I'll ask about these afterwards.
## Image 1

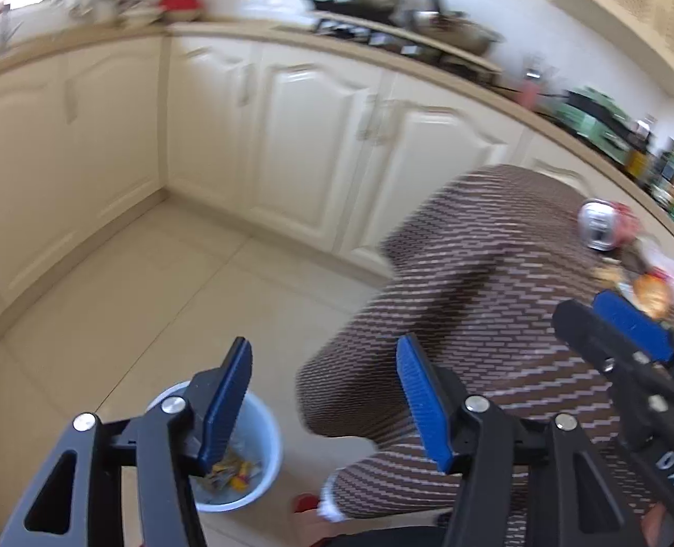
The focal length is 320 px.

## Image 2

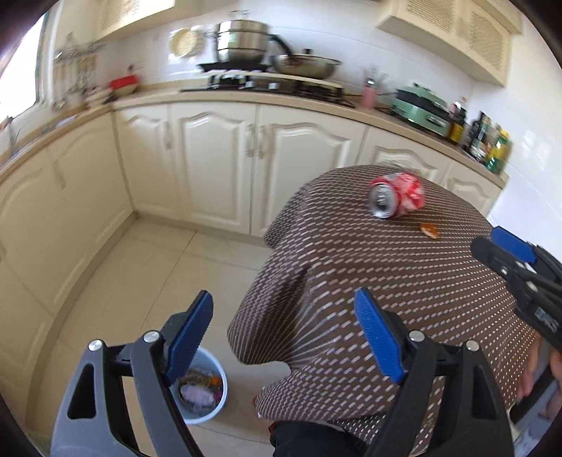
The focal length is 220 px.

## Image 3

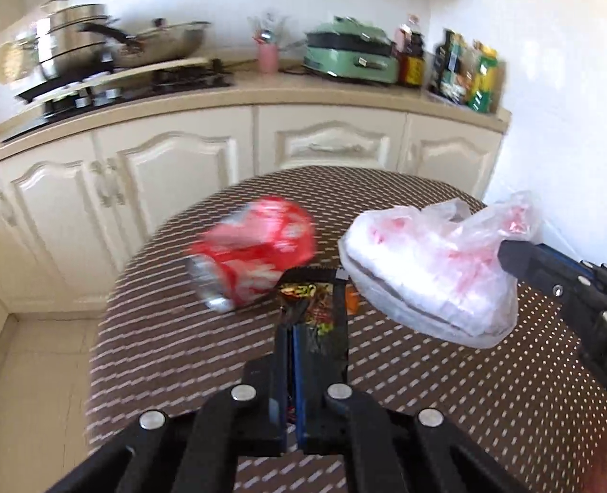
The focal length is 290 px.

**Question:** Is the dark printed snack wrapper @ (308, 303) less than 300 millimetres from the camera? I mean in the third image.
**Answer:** Yes.

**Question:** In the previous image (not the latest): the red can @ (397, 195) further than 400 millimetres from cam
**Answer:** No.

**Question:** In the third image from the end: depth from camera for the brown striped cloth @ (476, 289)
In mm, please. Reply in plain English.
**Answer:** About 264 millimetres.

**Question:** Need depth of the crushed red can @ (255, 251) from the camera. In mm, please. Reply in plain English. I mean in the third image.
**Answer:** Depth: 221 millimetres.

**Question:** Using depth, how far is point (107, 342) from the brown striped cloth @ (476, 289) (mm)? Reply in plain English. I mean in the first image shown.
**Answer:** About 954 millimetres.

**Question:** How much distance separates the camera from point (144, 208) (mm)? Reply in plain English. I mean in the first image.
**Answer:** Close to 1168 millimetres.

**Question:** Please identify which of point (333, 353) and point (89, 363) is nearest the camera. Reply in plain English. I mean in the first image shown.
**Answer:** It looks like point (333, 353) is nearer.

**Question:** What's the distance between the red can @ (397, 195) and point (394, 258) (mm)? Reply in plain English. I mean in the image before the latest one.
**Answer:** approx 95 millimetres

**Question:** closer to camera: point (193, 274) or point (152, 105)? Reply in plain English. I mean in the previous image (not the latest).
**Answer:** Point (152, 105) is in front.

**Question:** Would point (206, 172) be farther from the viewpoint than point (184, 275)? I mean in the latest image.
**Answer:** Yes.

